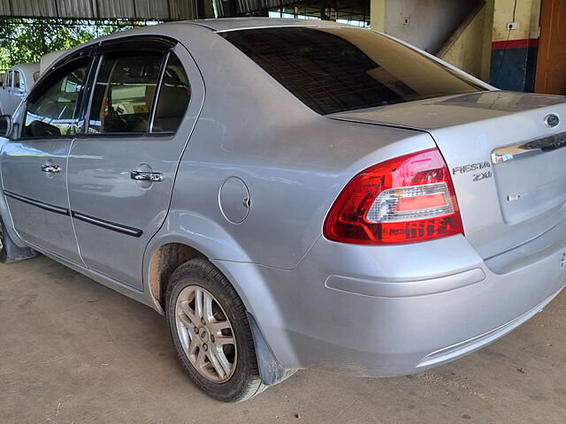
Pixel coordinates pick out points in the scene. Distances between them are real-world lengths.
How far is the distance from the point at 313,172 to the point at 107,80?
1.62m

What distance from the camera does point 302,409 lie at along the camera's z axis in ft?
7.43

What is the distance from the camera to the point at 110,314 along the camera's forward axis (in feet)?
10.8

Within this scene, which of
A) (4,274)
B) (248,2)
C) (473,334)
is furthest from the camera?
(248,2)

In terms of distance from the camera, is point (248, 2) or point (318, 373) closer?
point (318, 373)

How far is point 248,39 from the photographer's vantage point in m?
2.36

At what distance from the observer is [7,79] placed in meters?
14.0

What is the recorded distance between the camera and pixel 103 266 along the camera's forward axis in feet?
9.21

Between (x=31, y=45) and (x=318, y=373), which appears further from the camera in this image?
(x=31, y=45)

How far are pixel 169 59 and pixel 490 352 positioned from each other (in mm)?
2149

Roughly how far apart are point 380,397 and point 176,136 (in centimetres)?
148

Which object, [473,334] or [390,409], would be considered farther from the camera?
[390,409]

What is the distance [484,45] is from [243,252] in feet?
34.2

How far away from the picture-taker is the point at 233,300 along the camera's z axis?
2.05 metres

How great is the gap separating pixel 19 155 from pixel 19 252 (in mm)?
1072

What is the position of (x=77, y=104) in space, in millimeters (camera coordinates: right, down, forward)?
(-1175, -614, 2932)

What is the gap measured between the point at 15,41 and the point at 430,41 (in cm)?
1670

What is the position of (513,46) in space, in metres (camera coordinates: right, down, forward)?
(3.58, -2.58, 7.97)

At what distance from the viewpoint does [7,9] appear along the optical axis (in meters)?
18.2

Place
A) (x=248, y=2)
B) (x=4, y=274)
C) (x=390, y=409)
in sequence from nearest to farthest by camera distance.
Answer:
(x=390, y=409)
(x=4, y=274)
(x=248, y=2)

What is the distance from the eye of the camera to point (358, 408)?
2240 millimetres

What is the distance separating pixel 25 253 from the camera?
416 cm

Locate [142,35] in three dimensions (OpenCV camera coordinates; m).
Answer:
(-0.72, -0.91, 2.63)
